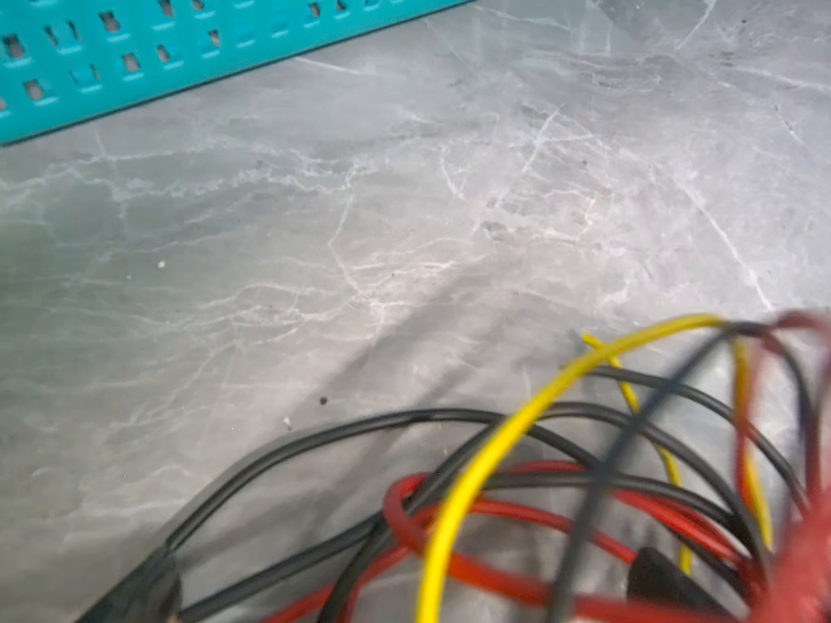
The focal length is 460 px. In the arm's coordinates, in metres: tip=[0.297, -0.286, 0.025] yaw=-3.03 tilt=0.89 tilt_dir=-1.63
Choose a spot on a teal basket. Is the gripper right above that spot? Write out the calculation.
Teal basket: at (11, 26)
Spot straight below the gripper: (400, 570)
Offset right in the picture: about -0.088 m
Offset up in the picture: about 0.097 m
Picture right, in the arm's axes = (cos(yaw), sin(yaw)) = (cos(-3.03), sin(-3.03)) = (-0.994, -0.111)
Picture up, in the arm's axes = (-sin(yaw), cos(yaw)) = (0.111, -0.994)
Move = offset right * picture right + offset up * picture up = -0.088 * (-0.994, -0.111) + 0.097 * (0.111, -0.994) = (0.098, -0.087) m
Target = tip + move = (0.297, -0.286) + (0.098, -0.087) = (0.395, -0.373) m
Length of the move = sqrt(0.098^2 + (-0.087)^2) = 0.131 m
Lined up (within 0.02 m)? 0.131 >= 0.02, so no
